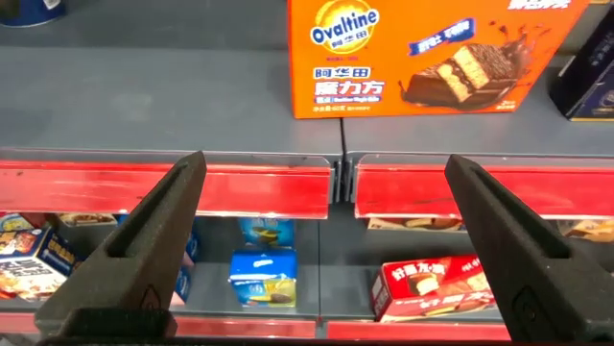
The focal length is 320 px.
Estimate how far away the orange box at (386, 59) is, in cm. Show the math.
True size ≈ 19.0 cm
Edges: (291, 59), (550, 59)
Apparent size = 550 − 291 = 259 px
Depth = focal length × true size ÷ apparent size = 320 × 19.0 ÷ 259 = 23.5 cm
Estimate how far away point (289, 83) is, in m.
0.29
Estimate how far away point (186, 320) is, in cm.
53.6
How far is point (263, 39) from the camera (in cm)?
33.3
